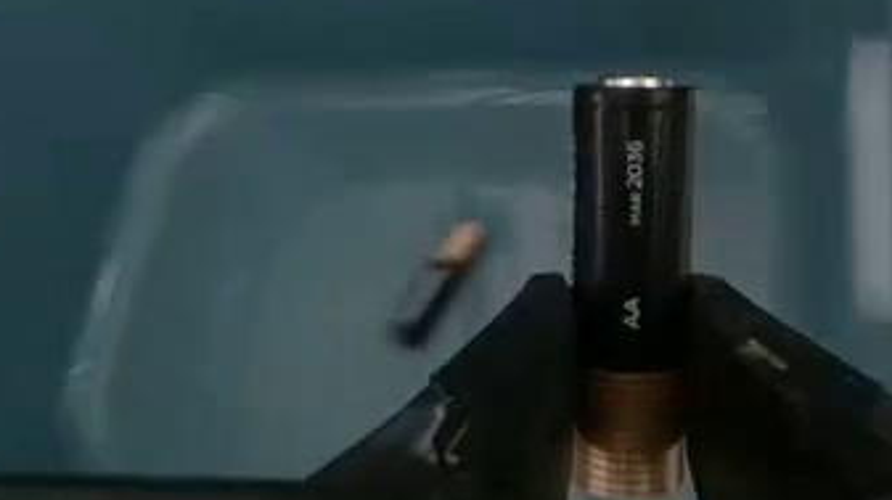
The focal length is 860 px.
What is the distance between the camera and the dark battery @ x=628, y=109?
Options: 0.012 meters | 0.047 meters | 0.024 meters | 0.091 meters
0.091 meters
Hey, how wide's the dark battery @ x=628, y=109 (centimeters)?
1.2 centimeters
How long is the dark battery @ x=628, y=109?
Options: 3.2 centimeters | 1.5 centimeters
3.2 centimeters
